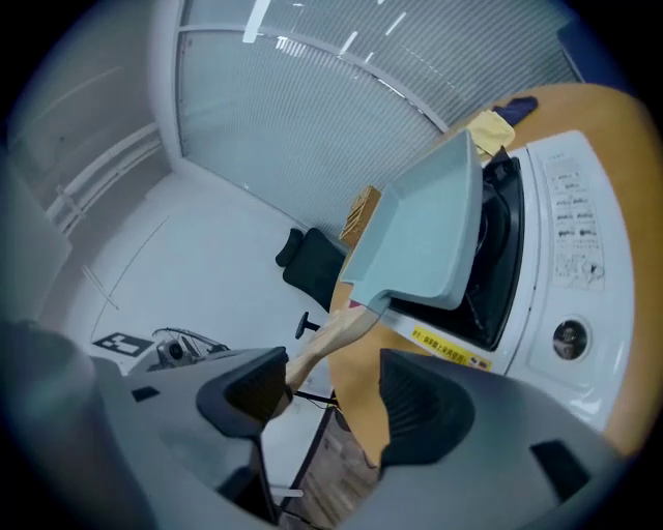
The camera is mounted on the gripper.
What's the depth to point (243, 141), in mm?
Around 757 mm.

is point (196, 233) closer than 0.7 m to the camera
no

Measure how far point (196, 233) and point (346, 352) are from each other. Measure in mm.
About 1361 mm, straight-line.

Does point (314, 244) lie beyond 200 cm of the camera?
no

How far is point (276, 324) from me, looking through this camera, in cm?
Depth: 115.4 cm.

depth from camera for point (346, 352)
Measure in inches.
About 12.8 in from the camera.

